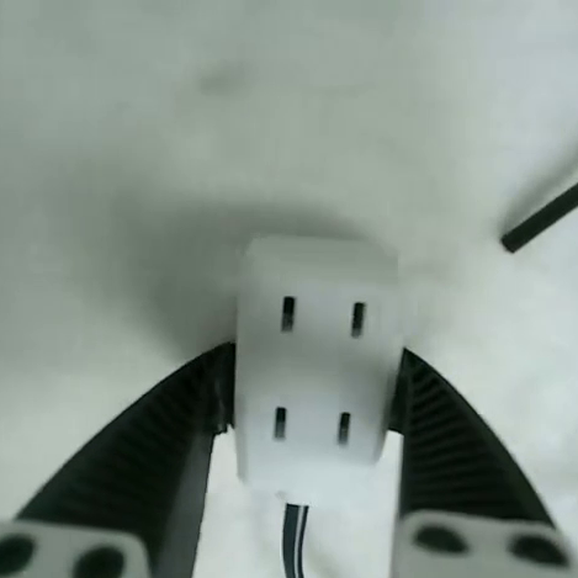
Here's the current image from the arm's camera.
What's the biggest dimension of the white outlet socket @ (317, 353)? Looks like 56 mm.
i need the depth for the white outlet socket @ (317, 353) Roughly 105 mm.
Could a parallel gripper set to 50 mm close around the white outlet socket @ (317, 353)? yes
